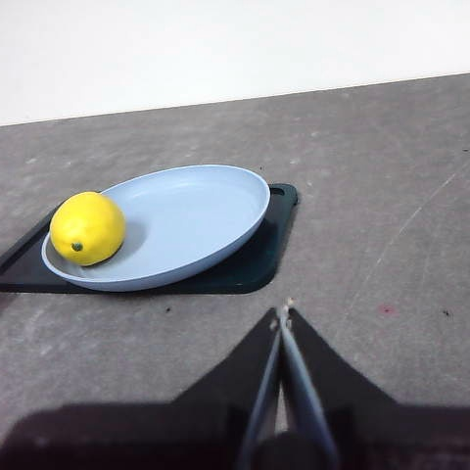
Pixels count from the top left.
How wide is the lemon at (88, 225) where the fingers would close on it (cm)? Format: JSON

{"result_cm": 6.0}

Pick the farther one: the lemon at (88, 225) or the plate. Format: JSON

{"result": "plate"}

